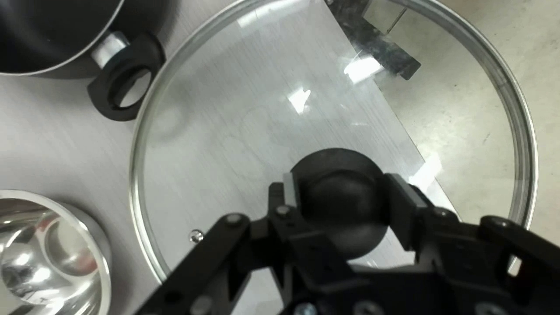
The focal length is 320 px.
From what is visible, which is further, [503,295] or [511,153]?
[511,153]

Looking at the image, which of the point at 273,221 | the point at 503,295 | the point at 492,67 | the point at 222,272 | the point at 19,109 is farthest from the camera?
the point at 19,109

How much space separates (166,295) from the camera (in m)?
0.086

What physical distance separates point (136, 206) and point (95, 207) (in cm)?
25.3

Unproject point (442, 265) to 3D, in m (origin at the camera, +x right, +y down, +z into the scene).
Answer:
(0.045, 0.030, 0.091)

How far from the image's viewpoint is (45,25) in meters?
0.376

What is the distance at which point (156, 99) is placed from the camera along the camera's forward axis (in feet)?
0.667

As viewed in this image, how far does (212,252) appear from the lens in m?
0.102

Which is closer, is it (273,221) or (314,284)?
(314,284)

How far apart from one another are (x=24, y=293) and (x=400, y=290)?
1.556 feet

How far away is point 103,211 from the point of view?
0.409m

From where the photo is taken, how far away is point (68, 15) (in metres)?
0.370

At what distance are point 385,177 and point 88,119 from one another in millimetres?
374

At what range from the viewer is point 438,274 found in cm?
9.0

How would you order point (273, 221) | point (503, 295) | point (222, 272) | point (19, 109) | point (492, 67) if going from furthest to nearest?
1. point (19, 109)
2. point (492, 67)
3. point (273, 221)
4. point (222, 272)
5. point (503, 295)

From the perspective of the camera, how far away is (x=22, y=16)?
374mm

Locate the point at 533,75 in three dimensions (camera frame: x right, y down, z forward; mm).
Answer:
(850, -279, 1083)

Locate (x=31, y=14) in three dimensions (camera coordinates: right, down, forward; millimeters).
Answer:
(-292, -168, 374)

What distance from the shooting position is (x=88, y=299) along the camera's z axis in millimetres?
389

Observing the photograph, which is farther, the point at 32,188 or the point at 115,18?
the point at 32,188

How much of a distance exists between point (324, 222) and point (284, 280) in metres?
0.051

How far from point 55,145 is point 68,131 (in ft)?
0.091

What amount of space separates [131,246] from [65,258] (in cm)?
8.8
